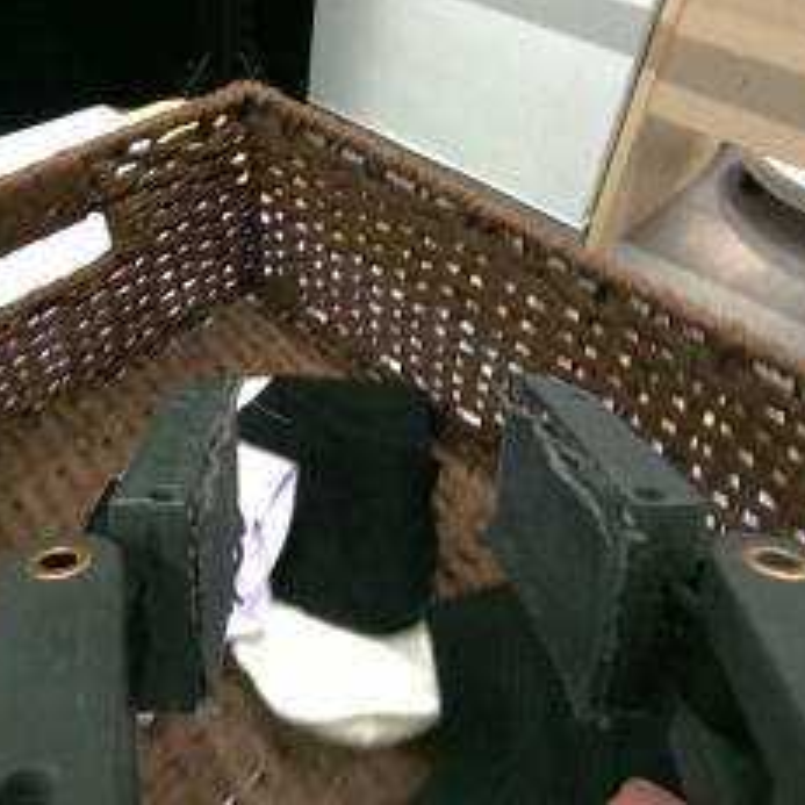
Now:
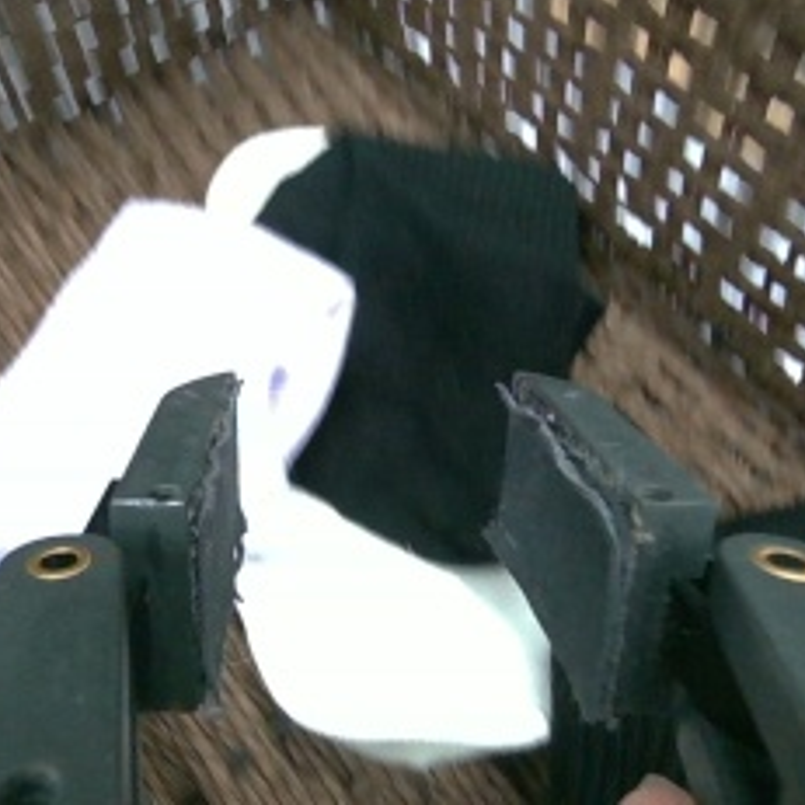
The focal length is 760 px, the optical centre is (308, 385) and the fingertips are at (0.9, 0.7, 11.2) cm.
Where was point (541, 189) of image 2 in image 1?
[404, 398]
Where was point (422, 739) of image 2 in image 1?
[368, 714]
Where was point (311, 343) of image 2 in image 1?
[275, 500]
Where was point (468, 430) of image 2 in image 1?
[372, 542]
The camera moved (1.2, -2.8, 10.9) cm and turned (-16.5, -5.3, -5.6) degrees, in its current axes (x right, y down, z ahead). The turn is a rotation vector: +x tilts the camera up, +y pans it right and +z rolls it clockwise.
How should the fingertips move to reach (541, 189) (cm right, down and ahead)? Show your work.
In image 1: (404, 398)
Lens distortion: small
Corrected for the turn = (404, 398) rotated by (16.5, 5.3, 5.6) degrees = (491, 186)
Disparity in x = 491 − 541 = -50 px
Pixels from centre = 491 − 308 = 183 px
Depth = (focal length × move right − pixels from centre × move ahead) / disparity = (760 × 1.2 − 183 × 10.9) / (-50) = (912 − 1994.7) / (-50) = -1082.7 / (-50) = 21.7 cm
Right of the camera = (x − centre x) × depth / focal length = (541 − 308) × 21.7 / 760 = 6.7 cm
Down from the camera = (y − centre y) × depth / focal length = (189 − 385) × 21.7 / 760 = -5.6 cm
Offset = (right, down, depth) − fingertips = (6.7, -5.6, 21.7) − (0.9, 0.7, 11.2) = (5.8, -6.3, 10.5) cm
If I closed now, would that point be between the fingertips? no
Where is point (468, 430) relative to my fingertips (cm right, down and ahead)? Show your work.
In image 1: (372, 542)
Lens distortion: small
Corrected for the turn = (372, 542) rotated by (16.5, 5.3, 5.6) degrees = (437, 330)
Disparity in y = 330 − 430 = -100 px
Pixels from centre = 330 − 385 = -55 px
Depth = (focal length × move down − pixels from centre × move ahead) / disparity = (760 × (-2.8) − (-55) × 10.9) / (-100) = (-2128 − (-599.5)) / (-100) = -1528.5 / (-100) = 15.3 cm
Right of the camera = (x − centre x) × depth / focal length = (468 − 308) × 15.3 / 760 = 3.2 cm
Down from the camera = (y − centre y) × depth / focal length = (430 − 385) × 15.3 / 760 = 0.9 cm
Offset = (right, down, depth) − fingertips = (3.2, 0.9, 15.3) − (0.9, 0.7, 11.2) = (2.3, 0.2, 4.1) cm
If I closed now, would that point be between the fingertips? no
